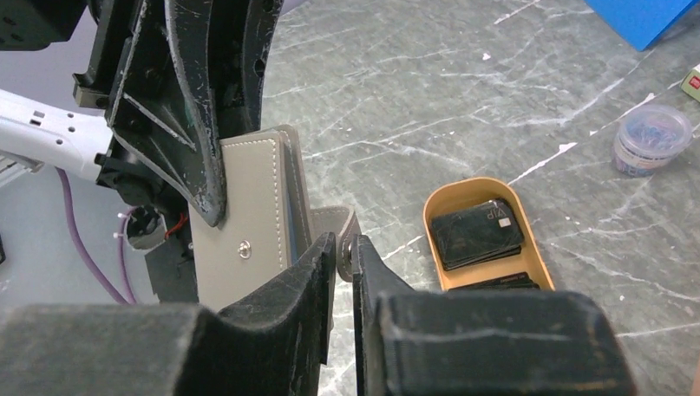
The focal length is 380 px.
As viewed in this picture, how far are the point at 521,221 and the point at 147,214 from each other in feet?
1.658

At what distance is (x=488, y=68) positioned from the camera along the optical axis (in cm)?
52.2

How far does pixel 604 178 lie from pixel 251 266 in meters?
0.416

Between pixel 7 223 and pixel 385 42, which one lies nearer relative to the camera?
pixel 385 42

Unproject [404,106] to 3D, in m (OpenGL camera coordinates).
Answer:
(0.078, 0.131, -0.534)

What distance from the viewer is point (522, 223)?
15.37 inches

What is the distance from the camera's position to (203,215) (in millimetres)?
183

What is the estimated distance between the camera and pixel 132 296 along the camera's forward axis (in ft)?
1.686

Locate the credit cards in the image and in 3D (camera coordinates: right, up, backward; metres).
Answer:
(474,230), at (0.137, -0.036, -0.409)

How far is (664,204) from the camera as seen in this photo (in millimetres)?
389

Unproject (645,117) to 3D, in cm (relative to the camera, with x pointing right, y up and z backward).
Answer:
(30.9, 8.4, -38.1)

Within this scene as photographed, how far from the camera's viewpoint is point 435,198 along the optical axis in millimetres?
420

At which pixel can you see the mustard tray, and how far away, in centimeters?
(469, 185), 41.8 centimeters

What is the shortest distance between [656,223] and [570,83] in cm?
20.3

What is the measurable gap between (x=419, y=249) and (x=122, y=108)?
33.5 cm

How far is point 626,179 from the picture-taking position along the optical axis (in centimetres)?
40.9

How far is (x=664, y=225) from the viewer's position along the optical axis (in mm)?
380

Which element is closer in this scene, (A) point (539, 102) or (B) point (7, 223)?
(A) point (539, 102)

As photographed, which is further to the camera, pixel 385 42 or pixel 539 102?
pixel 385 42
